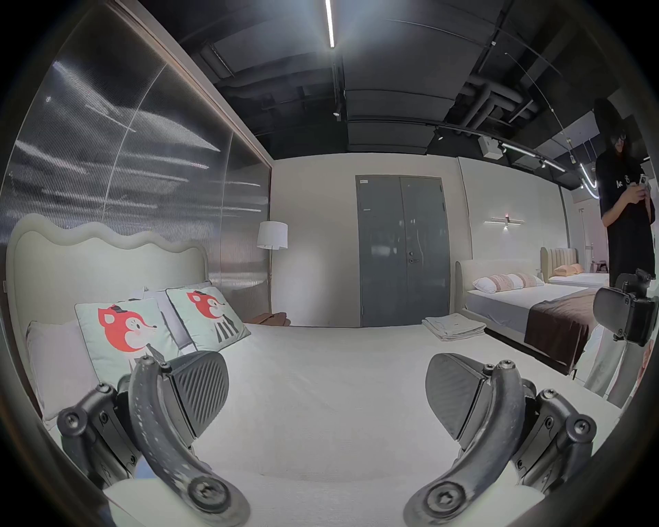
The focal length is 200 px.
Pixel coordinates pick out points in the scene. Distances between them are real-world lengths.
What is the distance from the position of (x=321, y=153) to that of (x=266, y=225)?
1717mm

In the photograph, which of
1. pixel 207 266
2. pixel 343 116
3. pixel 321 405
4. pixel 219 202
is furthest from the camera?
pixel 343 116

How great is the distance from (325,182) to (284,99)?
5.672ft

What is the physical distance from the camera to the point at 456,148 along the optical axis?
8.877 feet

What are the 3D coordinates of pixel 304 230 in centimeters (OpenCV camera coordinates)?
(-38.6, -49.2, 291.5)

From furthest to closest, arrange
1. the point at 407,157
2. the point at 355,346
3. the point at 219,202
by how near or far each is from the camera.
the point at 407,157
the point at 219,202
the point at 355,346

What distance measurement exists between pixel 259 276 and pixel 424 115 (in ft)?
10.13

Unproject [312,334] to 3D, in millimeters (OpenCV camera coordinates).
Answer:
(-109, 442, 1156)

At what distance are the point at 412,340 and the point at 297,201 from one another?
2618 millimetres

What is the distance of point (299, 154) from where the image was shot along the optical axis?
297.0 cm

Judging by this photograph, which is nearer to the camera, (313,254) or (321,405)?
(321,405)

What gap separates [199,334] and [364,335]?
904 millimetres

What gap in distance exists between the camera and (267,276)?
9.216 ft

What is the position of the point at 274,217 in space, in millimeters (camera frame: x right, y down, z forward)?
(-889, -724, 2968)

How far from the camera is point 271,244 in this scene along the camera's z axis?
215.4 cm

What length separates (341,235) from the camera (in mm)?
2863

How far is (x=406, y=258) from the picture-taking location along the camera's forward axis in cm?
276.8

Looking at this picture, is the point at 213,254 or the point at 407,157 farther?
the point at 407,157

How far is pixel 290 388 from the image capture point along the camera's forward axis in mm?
574

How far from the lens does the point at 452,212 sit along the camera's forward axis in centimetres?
269.4

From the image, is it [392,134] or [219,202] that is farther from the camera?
[392,134]

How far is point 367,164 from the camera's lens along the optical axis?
9.335ft

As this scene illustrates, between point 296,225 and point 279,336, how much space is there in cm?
209.8
